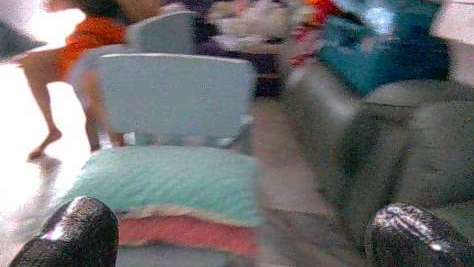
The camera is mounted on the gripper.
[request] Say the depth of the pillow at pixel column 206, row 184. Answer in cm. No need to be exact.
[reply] 85
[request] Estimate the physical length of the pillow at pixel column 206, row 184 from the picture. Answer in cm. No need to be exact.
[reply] 38
